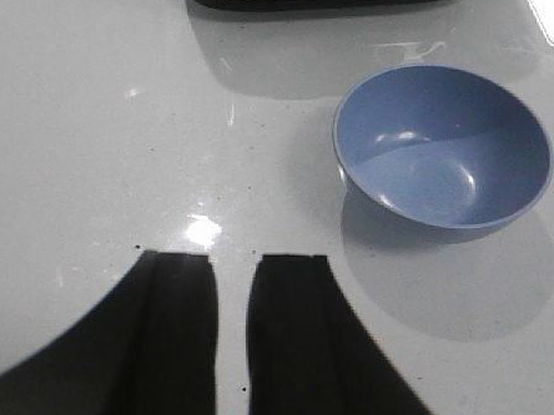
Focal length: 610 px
### i need the depth for point (235, 8)
Use metres.
0.520 m.

### Depth order question: does point (196, 315) come after point (68, 41) going away from the camera?
No.

### Estimate the distance between the camera and point (454, 173). Use metres.
0.444 m, roughly.

### i need the depth for point (171, 90)
Use metres.
0.487 m from the camera.

### What's the camera's distance to point (502, 262)? Use metres.
It's 0.411 m away.

